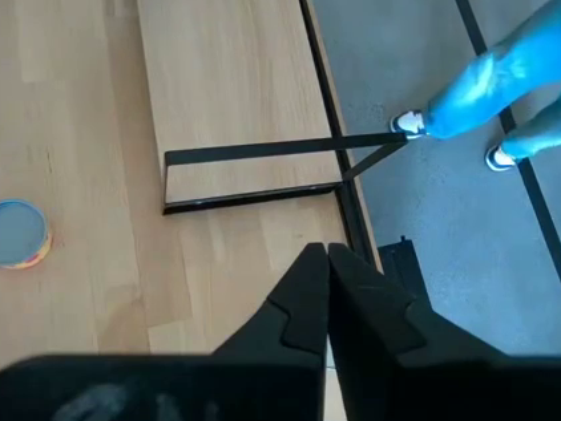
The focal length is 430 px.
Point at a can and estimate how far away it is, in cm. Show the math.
Pixel: (9, 230)
Opposite edges: (11, 199), (11, 268)
Size in the image = 268 − 199 = 69 px
True size ≈ 6.5 cm
Depth = focal length × true size ÷ size in the image = 430 × 6.5 ÷ 69 = 40.5 cm
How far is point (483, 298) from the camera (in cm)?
156.5
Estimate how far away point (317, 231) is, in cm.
51.2
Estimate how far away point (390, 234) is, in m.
1.53
